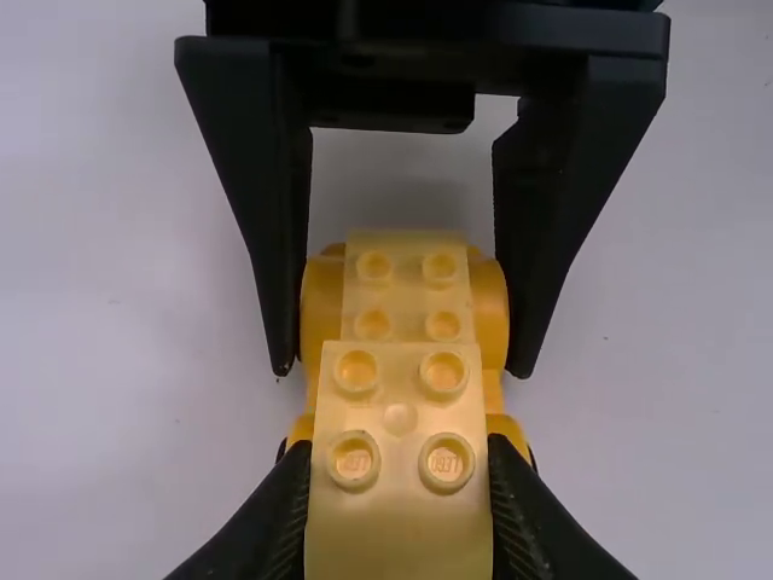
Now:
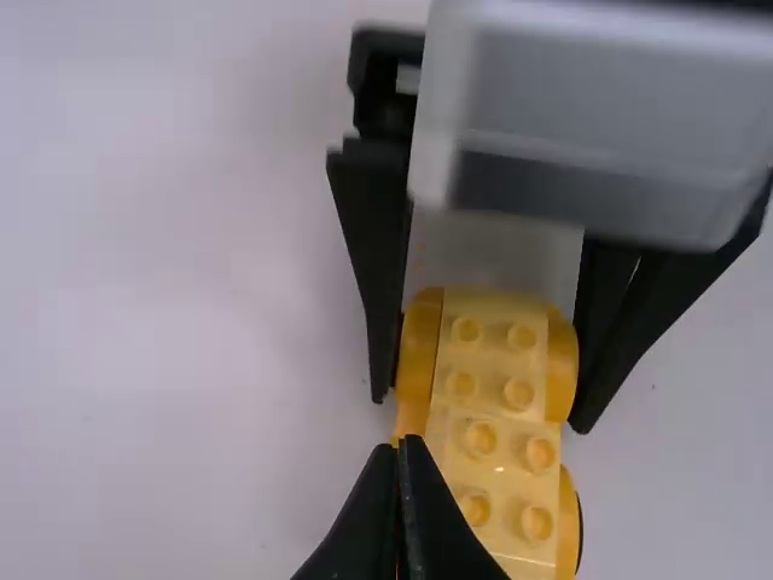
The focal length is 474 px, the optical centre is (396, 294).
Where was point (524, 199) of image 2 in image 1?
moved
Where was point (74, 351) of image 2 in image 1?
out of view
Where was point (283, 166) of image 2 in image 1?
[162, 154]
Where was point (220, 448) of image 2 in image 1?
[98, 480]
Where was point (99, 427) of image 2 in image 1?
out of view
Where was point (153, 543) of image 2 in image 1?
out of view
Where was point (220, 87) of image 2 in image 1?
[83, 81]
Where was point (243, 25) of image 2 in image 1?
[107, 19]
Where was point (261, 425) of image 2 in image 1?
[151, 443]
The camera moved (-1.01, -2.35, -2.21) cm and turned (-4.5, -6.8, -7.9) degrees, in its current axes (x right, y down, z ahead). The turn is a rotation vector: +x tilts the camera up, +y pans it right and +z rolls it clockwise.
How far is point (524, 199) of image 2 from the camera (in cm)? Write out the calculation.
In image 1: it moved, so can't triangulate
Estimated depth ≈ 7.6 cm
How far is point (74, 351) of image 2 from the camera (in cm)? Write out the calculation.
In image 1: out of view, so can't triangulate
Estimated depth ≈ 17.4 cm
